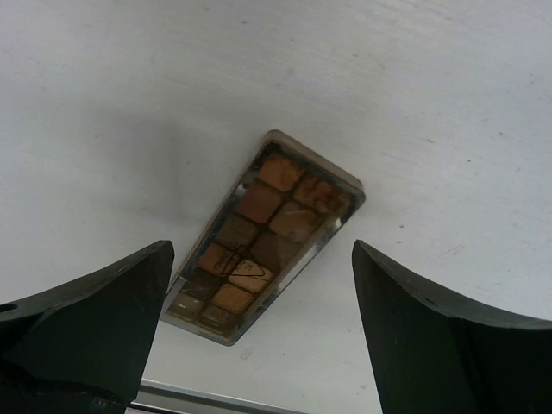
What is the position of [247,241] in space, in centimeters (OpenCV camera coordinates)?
(-1.4, 1.5, 17.0)

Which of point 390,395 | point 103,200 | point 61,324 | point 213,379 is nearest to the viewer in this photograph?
point 61,324

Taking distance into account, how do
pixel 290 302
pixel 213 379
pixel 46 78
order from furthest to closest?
pixel 213 379 > pixel 290 302 > pixel 46 78

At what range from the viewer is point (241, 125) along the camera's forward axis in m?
0.142

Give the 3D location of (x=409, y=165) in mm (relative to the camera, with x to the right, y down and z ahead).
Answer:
(59, -21, 150)

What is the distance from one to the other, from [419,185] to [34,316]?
0.489 feet

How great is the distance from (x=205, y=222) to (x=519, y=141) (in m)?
0.146

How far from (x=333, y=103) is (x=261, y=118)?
0.098 ft

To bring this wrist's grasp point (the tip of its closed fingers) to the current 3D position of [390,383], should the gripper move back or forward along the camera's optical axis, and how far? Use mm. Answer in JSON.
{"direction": "back", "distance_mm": 47}

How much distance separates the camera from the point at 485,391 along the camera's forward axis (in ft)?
0.199

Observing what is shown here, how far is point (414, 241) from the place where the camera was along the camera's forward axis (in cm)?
17.4

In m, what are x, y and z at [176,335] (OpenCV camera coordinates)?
(-0.065, 0.081, 0.220)

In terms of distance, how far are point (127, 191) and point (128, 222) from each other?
0.75 inches

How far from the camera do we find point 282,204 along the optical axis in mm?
157

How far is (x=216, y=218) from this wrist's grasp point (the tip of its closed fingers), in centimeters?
3.0

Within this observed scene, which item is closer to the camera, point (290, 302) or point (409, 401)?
point (409, 401)

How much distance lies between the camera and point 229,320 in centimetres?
20.3

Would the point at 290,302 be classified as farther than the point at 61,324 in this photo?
Yes

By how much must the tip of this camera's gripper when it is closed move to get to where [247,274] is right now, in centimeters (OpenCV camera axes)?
(-0.9, 1.7, 3.3)

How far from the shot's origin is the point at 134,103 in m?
0.138

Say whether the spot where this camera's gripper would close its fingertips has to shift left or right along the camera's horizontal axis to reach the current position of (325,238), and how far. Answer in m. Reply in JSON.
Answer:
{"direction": "right", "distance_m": 0.031}

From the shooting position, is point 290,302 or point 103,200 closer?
point 103,200

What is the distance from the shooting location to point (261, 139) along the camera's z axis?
0.145 metres

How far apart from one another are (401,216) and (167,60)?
12.5cm

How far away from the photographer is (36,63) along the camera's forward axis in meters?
0.130

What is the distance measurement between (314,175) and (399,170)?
0.039 m

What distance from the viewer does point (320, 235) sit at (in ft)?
0.544
